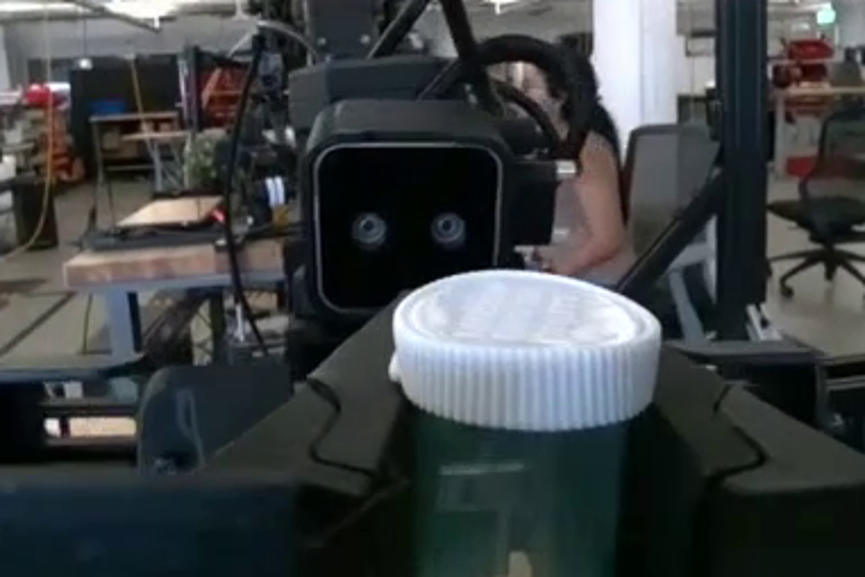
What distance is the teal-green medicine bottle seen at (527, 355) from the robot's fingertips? 4.0 cm
